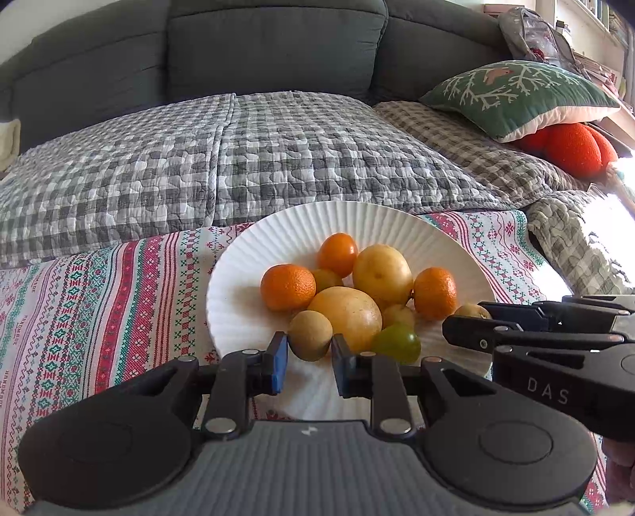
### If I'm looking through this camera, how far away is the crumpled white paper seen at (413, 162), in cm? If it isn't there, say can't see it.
can't see it

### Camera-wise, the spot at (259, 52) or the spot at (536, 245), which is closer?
The spot at (536, 245)

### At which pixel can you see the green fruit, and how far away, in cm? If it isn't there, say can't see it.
(397, 341), 16.8 centimeters

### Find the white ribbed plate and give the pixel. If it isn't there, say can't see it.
(254, 254)

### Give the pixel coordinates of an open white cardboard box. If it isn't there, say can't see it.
can't see it

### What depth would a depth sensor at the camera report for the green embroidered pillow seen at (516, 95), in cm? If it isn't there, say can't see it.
About 34.7 centimeters

